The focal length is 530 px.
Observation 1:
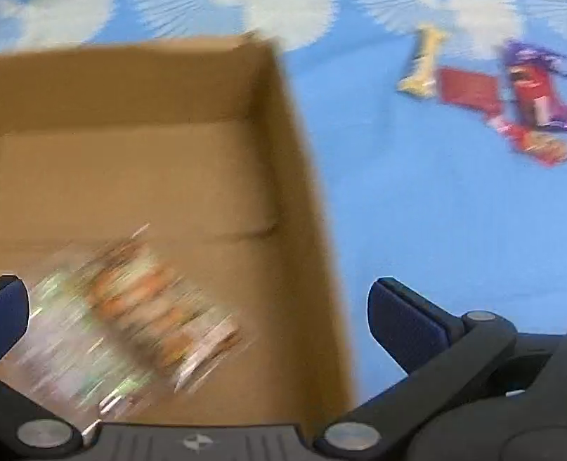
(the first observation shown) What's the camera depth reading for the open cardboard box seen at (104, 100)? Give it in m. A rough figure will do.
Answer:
The camera is 0.45 m from the open cardboard box seen at (104, 100).
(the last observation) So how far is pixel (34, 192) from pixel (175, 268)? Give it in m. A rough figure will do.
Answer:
It's about 0.15 m.
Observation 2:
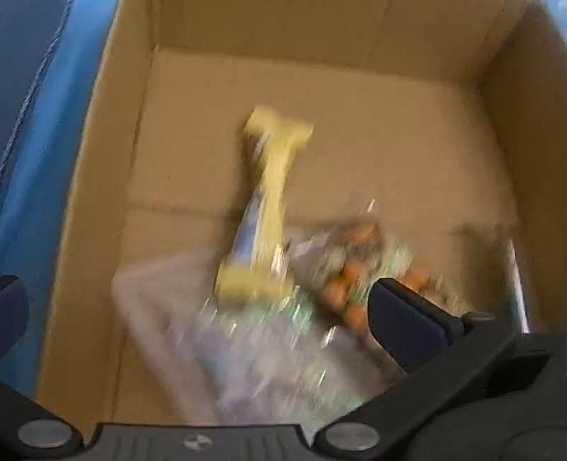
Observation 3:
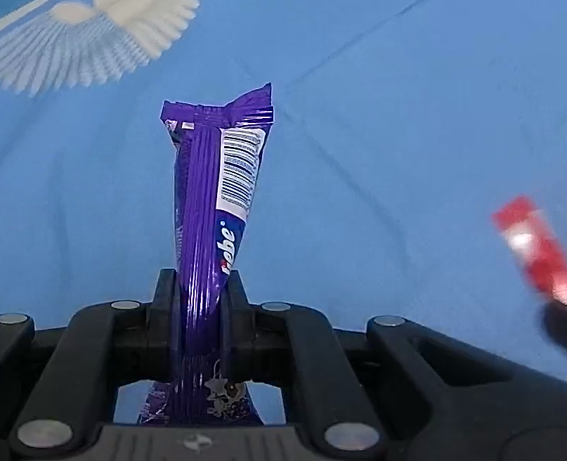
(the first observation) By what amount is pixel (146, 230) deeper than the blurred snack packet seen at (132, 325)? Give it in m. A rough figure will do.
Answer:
0.06 m more distance.
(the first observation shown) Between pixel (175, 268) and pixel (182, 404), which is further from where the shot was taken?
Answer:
Pixel (175, 268), by depth.
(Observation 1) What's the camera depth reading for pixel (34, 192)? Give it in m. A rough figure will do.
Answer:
Roughly 0.44 m.
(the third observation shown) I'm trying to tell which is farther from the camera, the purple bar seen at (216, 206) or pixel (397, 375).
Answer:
That would be the purple bar seen at (216, 206).
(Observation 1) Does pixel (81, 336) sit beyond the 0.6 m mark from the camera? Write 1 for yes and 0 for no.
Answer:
0
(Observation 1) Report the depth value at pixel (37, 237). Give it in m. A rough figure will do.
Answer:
About 0.41 m from the camera.
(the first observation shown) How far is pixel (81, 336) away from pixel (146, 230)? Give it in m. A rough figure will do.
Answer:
I'd say 0.11 m.
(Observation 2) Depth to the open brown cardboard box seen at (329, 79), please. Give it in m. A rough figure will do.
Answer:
About 0.37 m from the camera.
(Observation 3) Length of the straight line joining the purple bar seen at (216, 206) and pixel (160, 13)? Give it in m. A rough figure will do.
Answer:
It's about 0.43 m.
